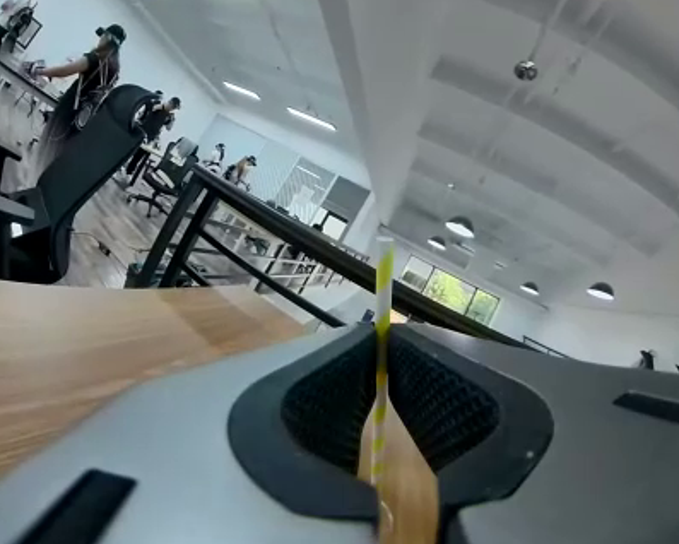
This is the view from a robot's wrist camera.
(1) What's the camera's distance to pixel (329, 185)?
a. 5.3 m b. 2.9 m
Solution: a
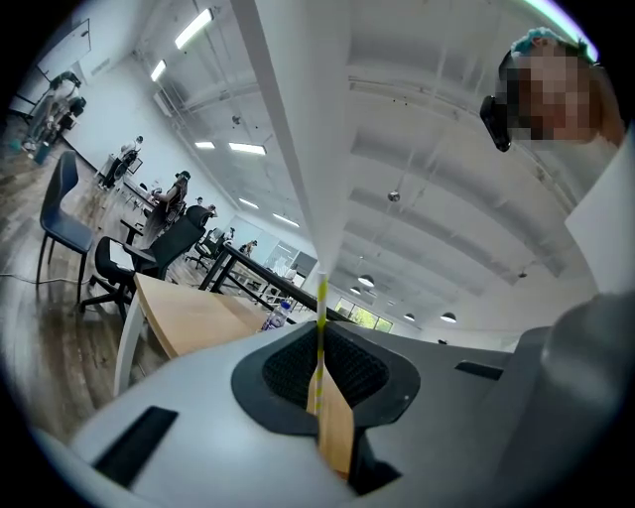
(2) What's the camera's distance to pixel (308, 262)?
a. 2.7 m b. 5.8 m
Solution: b
